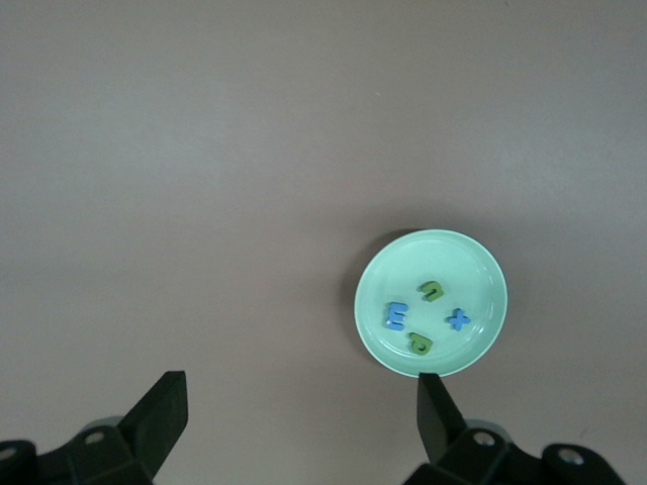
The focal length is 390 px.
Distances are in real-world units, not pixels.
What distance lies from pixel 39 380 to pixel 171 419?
52.9 cm

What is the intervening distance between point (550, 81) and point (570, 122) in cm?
6.0

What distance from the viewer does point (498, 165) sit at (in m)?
0.509

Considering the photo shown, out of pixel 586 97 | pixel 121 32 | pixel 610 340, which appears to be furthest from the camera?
pixel 610 340

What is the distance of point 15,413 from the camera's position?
53.3 centimetres

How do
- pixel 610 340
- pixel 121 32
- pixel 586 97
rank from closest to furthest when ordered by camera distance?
pixel 121 32 < pixel 586 97 < pixel 610 340

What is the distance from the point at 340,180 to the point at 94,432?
0.428 m

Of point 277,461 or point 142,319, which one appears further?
point 277,461

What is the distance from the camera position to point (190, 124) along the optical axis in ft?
1.584

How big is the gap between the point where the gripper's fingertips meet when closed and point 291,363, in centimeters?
39.0

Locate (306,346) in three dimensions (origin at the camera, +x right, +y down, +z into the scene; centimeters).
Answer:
(-2.7, 13.6, 53.6)

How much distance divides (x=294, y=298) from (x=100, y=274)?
25.5cm

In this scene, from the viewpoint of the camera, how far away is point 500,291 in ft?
1.660

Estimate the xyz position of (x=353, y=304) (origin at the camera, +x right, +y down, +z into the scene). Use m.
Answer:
(0.036, 0.078, 0.530)

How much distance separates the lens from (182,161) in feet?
1.606

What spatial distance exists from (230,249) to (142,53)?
25.9 centimetres

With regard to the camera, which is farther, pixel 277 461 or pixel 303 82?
pixel 277 461

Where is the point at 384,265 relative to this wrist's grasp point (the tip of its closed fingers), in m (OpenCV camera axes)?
(0.086, -0.038, 0.348)

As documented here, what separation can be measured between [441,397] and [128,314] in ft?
1.622

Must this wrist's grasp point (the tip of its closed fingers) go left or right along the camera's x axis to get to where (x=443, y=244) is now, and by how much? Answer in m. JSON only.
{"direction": "right", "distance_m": 0.163}

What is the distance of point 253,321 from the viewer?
52.8cm

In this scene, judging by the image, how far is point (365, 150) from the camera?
1.634 feet

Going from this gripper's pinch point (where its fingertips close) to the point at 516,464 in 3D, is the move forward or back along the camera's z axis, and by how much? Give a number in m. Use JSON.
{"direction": "back", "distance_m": 0.064}

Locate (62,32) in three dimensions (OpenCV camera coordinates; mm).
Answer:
(-313, -253, 459)

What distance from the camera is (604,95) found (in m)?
0.501

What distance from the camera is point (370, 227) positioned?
20.25 inches
